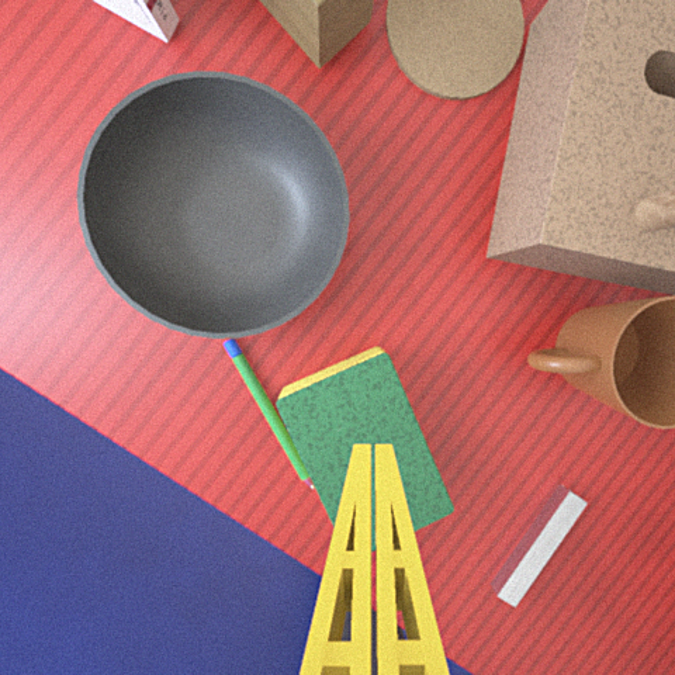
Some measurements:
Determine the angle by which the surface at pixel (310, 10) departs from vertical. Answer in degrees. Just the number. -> 1
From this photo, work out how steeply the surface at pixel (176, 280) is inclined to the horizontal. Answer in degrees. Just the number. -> 42
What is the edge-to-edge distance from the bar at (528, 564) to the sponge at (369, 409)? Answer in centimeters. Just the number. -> 7.8
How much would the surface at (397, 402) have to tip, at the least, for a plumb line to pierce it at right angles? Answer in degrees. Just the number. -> 0
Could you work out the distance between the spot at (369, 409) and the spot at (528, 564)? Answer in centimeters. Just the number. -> 17.1
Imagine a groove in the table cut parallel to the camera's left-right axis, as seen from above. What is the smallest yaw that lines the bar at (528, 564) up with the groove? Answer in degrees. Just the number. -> 55
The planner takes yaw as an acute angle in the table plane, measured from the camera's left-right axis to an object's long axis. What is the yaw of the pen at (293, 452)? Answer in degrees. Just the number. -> 62
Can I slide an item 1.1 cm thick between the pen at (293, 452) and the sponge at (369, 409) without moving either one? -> Nope
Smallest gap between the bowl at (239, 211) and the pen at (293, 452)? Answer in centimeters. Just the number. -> 2.0
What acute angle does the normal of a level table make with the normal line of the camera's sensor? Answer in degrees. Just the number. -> 5
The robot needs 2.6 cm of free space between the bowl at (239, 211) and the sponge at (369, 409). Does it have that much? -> Yep
